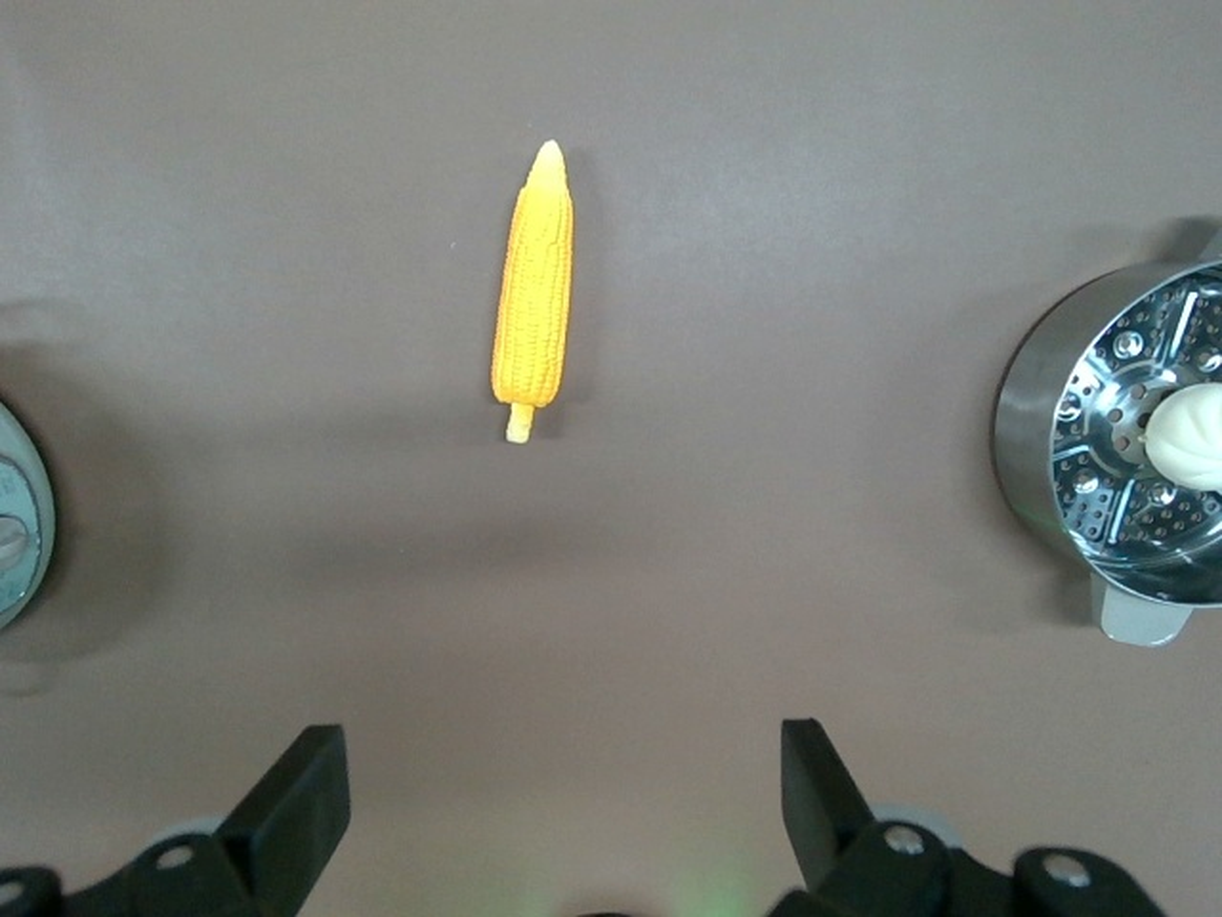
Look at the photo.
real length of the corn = 8.2 inches
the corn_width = 1.8 inches
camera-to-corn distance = 19.8 inches
